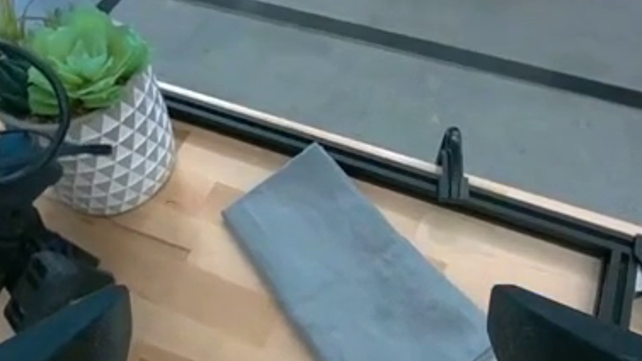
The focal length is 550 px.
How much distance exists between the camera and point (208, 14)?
2.002m

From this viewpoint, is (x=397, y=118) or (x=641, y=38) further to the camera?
(x=641, y=38)

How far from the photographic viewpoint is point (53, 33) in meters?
0.414

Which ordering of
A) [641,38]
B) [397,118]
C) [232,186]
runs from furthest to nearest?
[641,38]
[397,118]
[232,186]

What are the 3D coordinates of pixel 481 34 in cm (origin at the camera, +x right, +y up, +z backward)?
(52.8, 48.3, -193.1)

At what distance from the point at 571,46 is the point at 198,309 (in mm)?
1792

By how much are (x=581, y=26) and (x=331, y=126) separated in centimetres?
95.5

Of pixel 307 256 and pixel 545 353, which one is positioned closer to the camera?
pixel 545 353

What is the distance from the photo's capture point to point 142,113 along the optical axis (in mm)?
450

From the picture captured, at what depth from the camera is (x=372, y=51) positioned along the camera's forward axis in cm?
187.8

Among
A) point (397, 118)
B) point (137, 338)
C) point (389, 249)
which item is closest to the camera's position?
point (137, 338)

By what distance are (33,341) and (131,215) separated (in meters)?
0.453

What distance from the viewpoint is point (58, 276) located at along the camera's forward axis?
1.063 ft

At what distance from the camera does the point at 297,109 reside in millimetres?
1719

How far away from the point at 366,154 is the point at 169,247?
203mm

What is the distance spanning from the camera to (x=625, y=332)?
86 mm

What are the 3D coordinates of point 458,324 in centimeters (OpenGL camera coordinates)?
(10.6, -11.2, -43.6)

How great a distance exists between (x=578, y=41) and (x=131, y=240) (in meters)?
1.818

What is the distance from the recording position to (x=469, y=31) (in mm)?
1942

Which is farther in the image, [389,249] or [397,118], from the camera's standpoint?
[397,118]

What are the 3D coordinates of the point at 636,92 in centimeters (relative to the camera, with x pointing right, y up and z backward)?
(95.3, 26.3, -178.2)

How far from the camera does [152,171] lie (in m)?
0.495

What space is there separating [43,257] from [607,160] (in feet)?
5.310
